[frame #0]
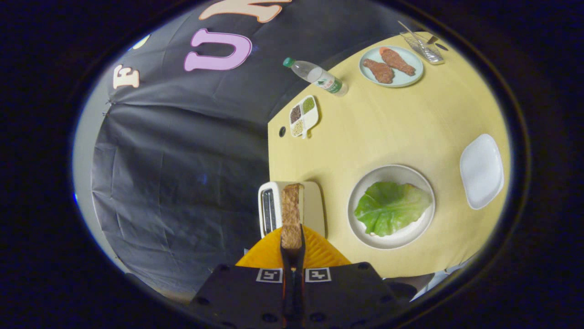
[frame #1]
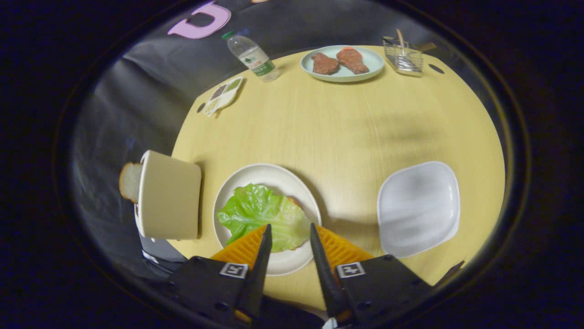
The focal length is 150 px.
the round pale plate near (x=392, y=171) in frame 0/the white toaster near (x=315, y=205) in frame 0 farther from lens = The white toaster
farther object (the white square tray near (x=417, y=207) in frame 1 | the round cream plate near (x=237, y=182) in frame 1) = The round cream plate
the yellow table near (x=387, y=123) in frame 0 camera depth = 0.304 m
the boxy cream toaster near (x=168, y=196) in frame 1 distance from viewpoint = 0.237 m
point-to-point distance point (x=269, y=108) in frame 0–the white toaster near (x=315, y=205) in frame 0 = 0.685 m
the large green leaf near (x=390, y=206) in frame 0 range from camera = 0.266 m
